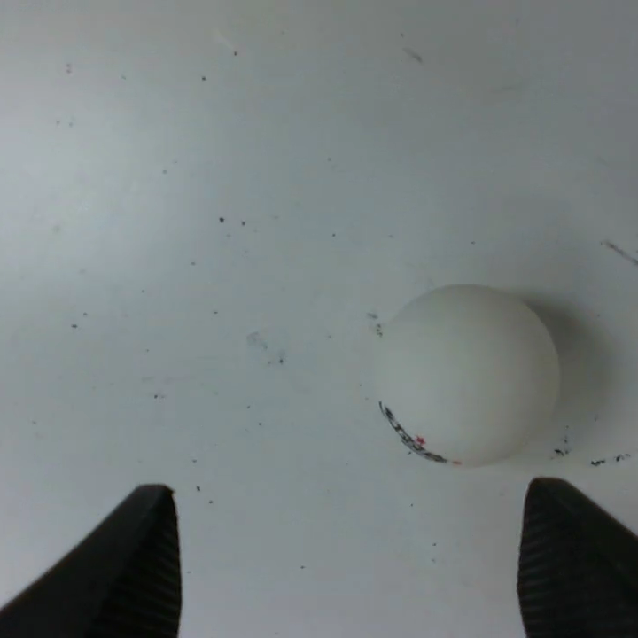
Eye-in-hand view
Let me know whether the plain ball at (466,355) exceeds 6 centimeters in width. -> no
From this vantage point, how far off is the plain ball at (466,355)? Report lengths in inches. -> 6.4 inches
